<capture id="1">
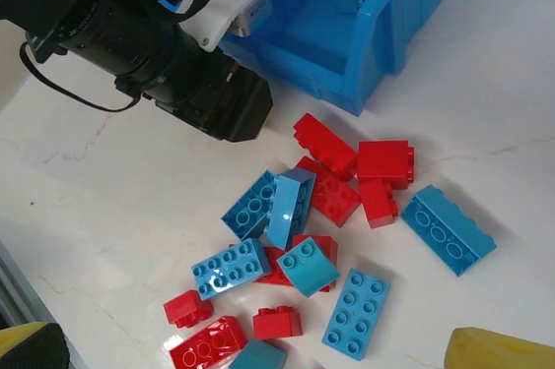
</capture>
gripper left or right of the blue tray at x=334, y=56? left
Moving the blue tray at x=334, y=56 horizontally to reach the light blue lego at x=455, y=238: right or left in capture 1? right
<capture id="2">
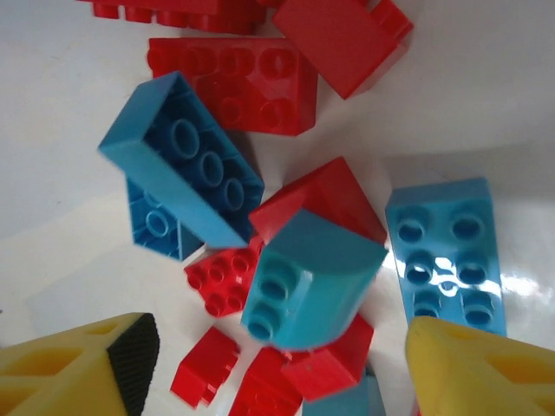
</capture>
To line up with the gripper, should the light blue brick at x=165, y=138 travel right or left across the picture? right
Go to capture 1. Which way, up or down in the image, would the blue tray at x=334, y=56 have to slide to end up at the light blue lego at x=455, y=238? down
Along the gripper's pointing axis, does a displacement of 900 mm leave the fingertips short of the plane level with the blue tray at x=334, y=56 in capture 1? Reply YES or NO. NO
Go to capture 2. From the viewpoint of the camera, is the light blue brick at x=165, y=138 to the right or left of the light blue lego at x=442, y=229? left
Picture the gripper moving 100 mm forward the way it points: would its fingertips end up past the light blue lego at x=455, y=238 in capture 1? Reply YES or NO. NO
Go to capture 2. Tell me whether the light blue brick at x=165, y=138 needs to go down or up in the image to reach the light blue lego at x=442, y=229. down
